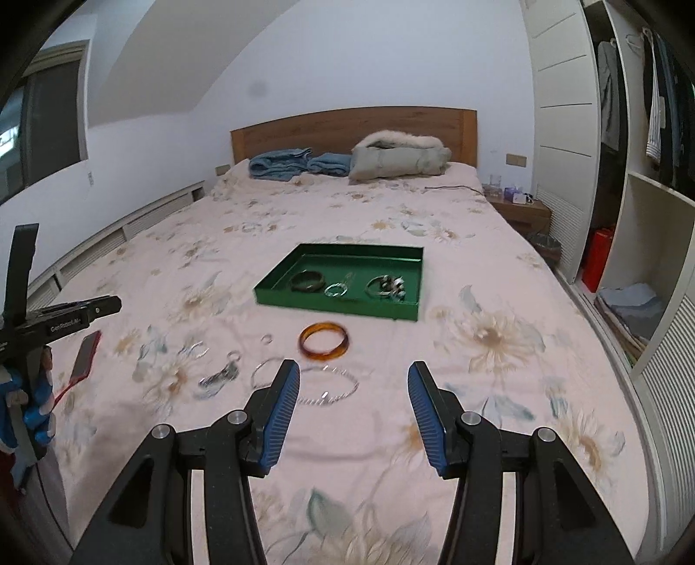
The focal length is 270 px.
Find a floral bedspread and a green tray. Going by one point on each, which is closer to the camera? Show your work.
Floral bedspread: at (353, 491), depth ≈ 21.2 cm
Green tray: at (336, 260), depth ≈ 62.2 cm
Depths: 21.2 < 62.2
Closer to the camera: floral bedspread
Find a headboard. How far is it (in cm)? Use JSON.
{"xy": [336, 130], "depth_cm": 163.6}
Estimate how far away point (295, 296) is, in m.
0.459
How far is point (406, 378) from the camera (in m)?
0.326
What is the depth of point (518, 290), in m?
0.460
